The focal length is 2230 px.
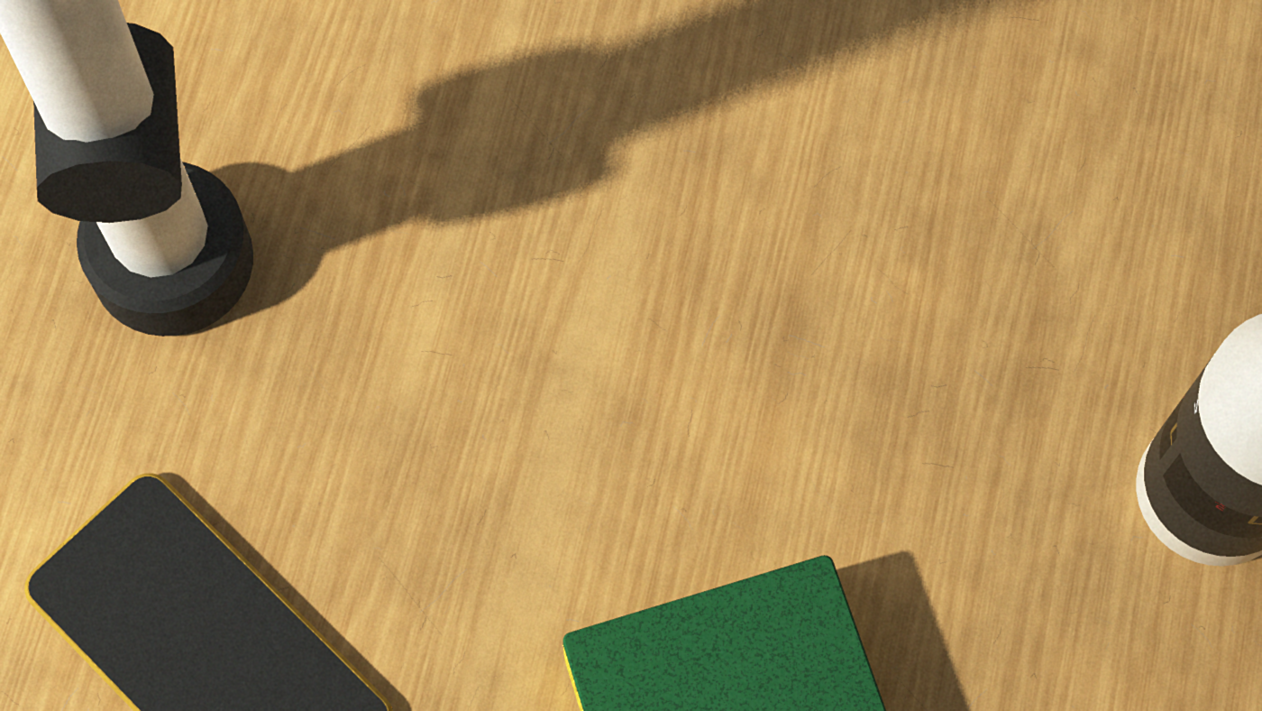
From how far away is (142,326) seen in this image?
37.27 inches

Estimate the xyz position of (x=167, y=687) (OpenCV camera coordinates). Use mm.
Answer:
(-187, 134, 898)

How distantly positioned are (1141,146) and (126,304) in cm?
44.9

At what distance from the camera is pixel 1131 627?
0.918 meters

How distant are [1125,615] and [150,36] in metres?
0.455

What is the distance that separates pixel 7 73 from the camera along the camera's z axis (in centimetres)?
100.3

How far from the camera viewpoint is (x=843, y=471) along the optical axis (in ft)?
3.086

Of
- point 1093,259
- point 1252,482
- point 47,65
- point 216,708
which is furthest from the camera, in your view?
point 1093,259

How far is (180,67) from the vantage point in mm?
1005

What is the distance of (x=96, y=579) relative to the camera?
0.913 m

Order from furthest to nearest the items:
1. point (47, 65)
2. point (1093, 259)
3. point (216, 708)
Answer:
point (1093, 259) > point (216, 708) > point (47, 65)

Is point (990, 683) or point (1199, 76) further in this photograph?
point (1199, 76)

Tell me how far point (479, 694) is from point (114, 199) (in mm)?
246

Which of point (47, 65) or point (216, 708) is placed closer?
point (47, 65)

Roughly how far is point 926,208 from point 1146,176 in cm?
10.0

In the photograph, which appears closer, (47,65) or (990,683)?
(47,65)

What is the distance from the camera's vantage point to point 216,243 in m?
0.937

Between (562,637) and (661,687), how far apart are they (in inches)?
2.28

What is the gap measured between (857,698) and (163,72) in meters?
0.360

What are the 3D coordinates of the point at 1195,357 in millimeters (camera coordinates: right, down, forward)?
(243, 1, 959)

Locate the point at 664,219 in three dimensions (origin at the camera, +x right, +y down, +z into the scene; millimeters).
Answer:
(15, -60, 980)

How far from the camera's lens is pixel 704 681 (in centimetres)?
87.6

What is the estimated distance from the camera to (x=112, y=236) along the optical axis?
2.948 feet
